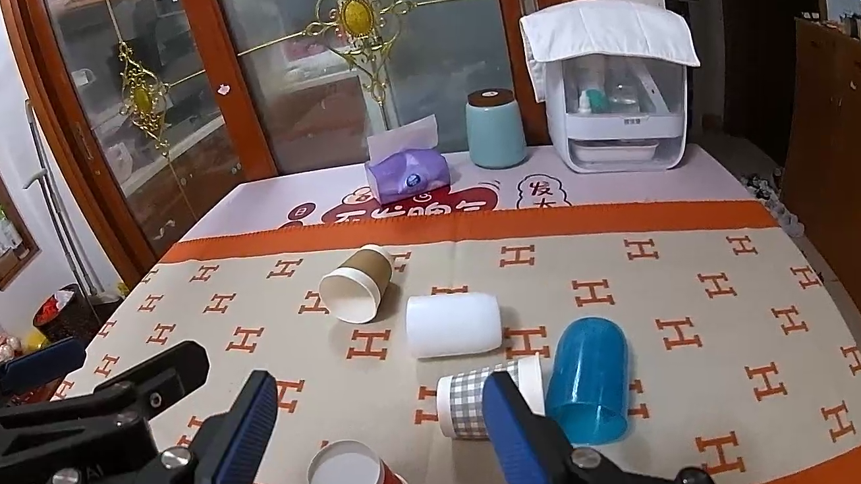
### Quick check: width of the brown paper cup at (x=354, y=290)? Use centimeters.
Approximately 6.7 cm.

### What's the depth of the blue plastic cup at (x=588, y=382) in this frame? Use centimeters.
It's about 27.4 cm away.

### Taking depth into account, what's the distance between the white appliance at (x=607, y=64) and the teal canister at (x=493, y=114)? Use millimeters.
Around 229 mm.

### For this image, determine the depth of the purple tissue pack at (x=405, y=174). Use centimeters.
Depth: 69.0 cm.

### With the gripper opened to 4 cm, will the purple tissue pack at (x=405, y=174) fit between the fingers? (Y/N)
N

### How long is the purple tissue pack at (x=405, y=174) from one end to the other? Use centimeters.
14.4 cm end to end.

